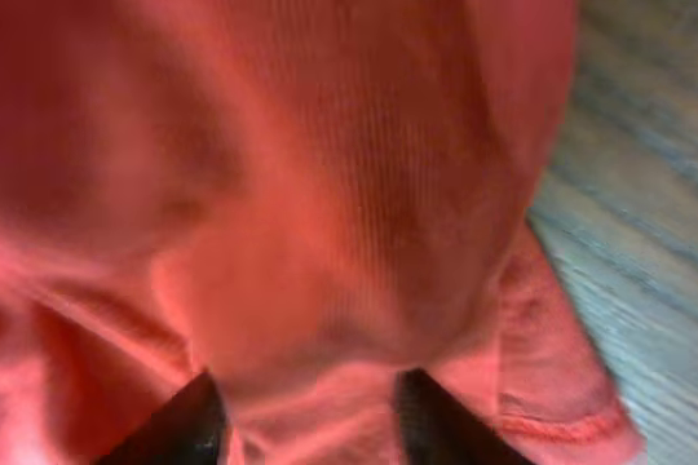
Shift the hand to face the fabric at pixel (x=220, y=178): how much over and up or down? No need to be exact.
left by 19 mm, then up by 45 mm
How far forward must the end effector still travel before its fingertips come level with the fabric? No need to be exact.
around 11 mm
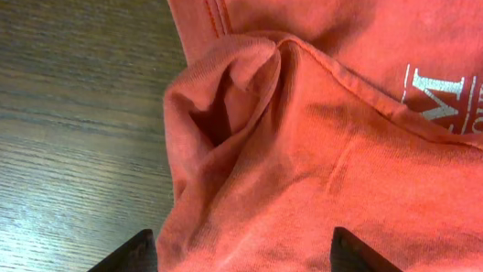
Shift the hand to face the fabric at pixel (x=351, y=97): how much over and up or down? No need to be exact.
right by 46 mm, then up by 32 mm
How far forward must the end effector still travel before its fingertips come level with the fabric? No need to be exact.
around 52 mm
